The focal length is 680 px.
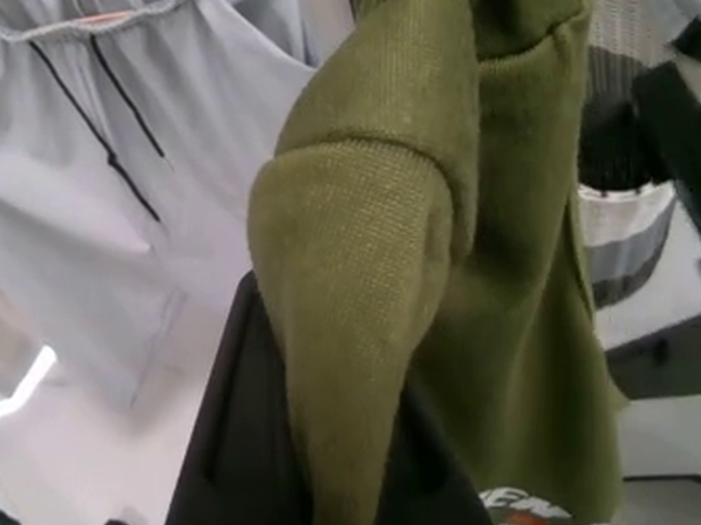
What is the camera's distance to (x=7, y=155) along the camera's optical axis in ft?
2.08

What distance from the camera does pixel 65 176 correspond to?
655 mm

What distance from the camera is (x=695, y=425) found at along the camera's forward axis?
1.16 m

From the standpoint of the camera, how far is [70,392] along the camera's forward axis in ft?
4.66

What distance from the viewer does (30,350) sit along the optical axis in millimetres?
1427

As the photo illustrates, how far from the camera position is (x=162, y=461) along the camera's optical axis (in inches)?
51.02

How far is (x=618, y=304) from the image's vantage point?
1.31 metres

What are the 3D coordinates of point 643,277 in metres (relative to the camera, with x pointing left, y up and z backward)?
(-0.496, -0.029, -1.268)

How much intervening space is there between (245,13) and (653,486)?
73.0 cm

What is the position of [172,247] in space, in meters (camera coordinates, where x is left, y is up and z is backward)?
(0.193, 0.015, -0.722)

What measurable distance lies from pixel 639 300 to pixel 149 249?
936 millimetres

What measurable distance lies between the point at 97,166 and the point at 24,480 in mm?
998

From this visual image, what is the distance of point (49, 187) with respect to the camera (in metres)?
0.66

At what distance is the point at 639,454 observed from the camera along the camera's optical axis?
45.05 inches

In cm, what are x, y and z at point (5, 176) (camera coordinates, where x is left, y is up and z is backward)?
(34.5, 8.7, -64.1)
